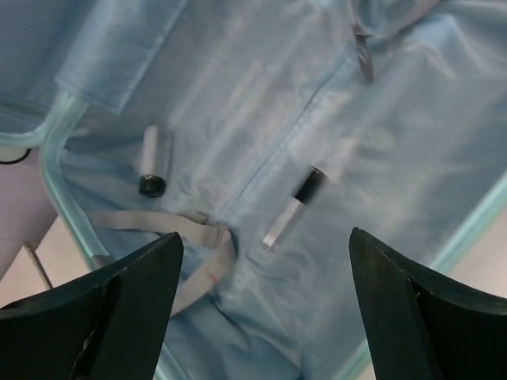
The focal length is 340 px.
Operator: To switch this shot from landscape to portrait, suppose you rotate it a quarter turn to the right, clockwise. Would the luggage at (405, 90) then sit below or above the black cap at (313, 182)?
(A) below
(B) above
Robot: A
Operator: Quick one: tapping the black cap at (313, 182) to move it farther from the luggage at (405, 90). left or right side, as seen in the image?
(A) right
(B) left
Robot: A
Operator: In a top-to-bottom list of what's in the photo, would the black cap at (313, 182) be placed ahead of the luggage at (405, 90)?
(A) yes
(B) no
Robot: B
